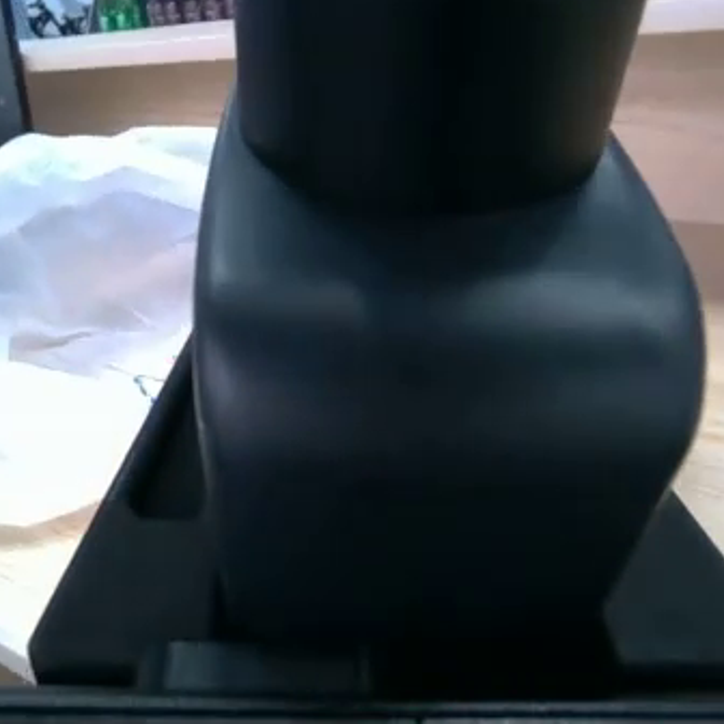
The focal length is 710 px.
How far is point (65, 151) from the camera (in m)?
0.49
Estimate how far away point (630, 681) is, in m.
0.07
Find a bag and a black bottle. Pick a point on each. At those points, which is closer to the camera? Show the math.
Bag: at (24, 279), depth ≈ 51.4 cm
Black bottle: at (451, 356), depth ≈ 5.1 cm
Compare the depths: 5.1 < 51.4
Closer to the camera: black bottle
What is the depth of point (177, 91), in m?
0.74
